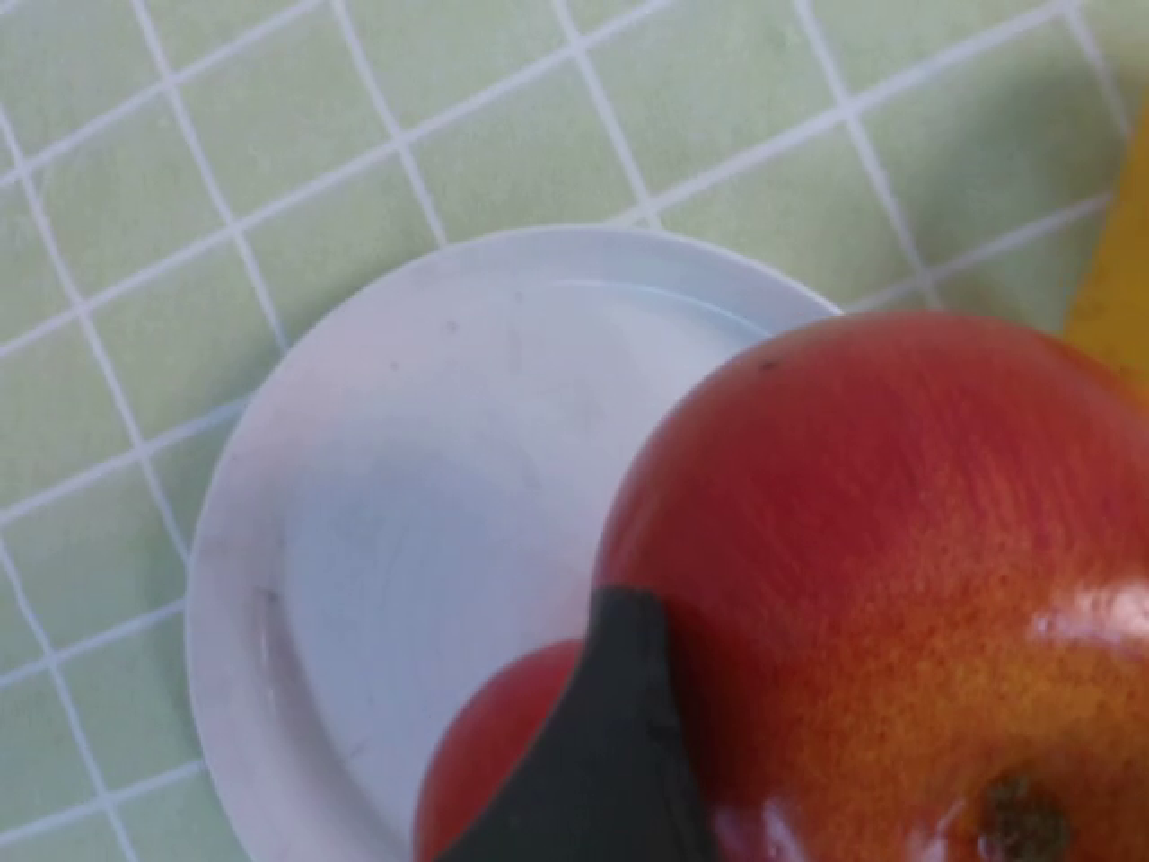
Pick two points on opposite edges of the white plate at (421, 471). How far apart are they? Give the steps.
Actual size ≈ 16.0 cm
Opposite edges: (213, 779), (638, 233)
Size in pixels = √((638 - 213)² + (779 - 233)²) = 692 px
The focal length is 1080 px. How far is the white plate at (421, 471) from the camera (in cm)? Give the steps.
Depth = focal length × actual size / size in pixels = 1080 × 16.0 / 692 = 25.0 cm
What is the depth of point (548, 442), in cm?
25.4
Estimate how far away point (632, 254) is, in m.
0.236
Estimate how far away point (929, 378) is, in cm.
10.4
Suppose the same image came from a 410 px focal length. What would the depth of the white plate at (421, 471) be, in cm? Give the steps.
Depth = focal length × actual size / size in pixels = 410 × 16.0 / 692 = 9.5 cm
